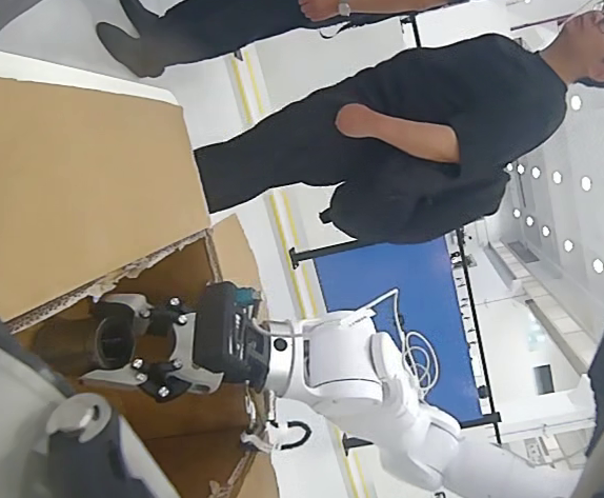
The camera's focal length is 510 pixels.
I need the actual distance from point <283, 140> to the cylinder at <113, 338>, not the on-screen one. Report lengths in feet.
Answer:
About 3.4 feet
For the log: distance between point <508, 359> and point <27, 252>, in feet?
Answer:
About 19.6 feet
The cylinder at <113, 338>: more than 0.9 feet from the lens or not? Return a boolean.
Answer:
True
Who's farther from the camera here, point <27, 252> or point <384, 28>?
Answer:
Point <384, 28>
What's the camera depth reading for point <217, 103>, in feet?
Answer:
About 9.5 feet
